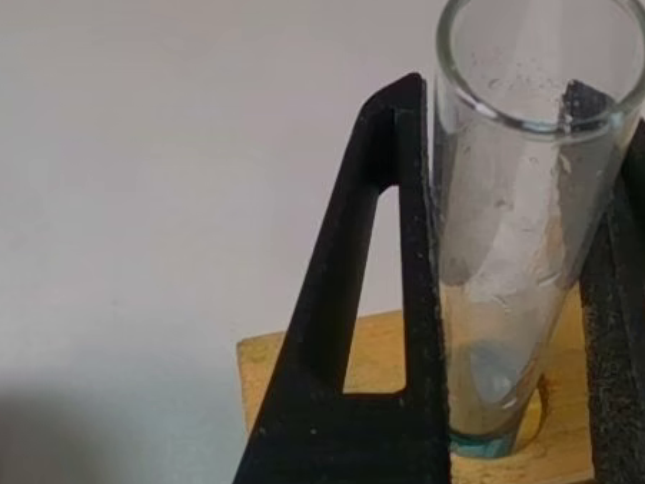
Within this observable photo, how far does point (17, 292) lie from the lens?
28.1cm

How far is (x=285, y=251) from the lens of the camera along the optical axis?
11.03 inches

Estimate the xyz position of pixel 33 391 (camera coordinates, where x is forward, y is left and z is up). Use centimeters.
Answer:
(26.7, 7.8, -4.0)

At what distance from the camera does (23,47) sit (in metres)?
0.323

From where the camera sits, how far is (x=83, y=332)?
10.77 inches

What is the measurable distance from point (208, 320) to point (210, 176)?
4.8 cm

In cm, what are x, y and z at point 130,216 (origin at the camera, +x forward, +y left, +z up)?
(29.0, 5.8, 0.8)

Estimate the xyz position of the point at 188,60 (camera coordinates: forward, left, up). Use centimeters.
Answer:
(31.6, 4.5, 6.2)

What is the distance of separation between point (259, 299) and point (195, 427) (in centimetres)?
4.0

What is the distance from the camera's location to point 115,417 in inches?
10.29

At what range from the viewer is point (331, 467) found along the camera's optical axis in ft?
0.259

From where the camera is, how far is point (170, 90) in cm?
31.1

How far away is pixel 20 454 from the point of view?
10.19 inches

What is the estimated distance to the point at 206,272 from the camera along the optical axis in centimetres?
27.9
